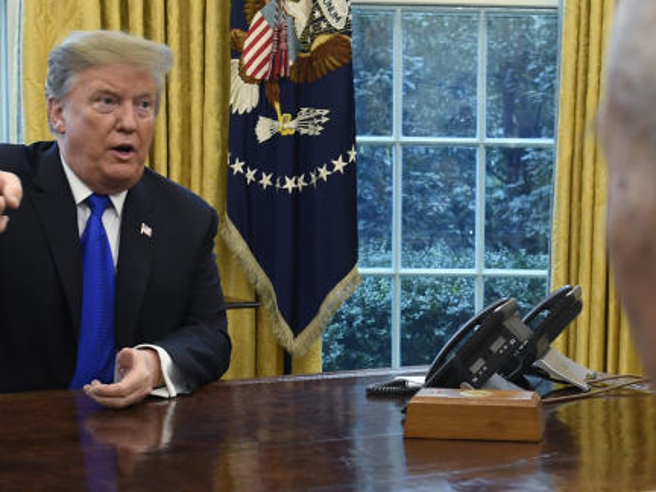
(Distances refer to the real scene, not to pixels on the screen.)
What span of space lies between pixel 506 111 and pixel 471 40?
13.0 inches

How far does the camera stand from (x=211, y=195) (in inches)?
191

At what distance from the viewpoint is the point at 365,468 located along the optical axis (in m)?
2.09

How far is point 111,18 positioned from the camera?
465 cm

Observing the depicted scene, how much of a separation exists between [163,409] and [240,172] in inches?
91.2

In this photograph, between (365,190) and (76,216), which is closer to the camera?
(76,216)

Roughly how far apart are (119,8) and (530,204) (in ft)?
6.15

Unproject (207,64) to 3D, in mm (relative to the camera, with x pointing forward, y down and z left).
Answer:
(4794, -659, 433)

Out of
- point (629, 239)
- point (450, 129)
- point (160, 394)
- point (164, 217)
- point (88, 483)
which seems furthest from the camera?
point (450, 129)

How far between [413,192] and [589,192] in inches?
30.2

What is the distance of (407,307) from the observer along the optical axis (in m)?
5.43

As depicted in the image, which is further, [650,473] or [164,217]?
[164,217]

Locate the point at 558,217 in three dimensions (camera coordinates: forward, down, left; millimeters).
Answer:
(5112, -113, -918)

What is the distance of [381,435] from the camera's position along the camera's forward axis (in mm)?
2349

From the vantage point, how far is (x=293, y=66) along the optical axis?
4839 millimetres

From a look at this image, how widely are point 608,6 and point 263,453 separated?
3338 millimetres

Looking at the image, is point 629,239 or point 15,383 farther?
point 15,383

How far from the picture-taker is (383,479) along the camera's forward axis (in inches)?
79.5

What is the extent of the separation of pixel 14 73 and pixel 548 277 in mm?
2186

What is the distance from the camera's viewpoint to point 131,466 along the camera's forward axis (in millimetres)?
2078

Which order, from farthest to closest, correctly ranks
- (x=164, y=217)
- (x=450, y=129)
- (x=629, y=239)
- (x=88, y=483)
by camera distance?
(x=450, y=129) > (x=164, y=217) > (x=88, y=483) > (x=629, y=239)

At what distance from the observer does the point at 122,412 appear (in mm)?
2557

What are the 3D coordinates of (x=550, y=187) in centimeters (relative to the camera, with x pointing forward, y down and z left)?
(544, -25, -94)
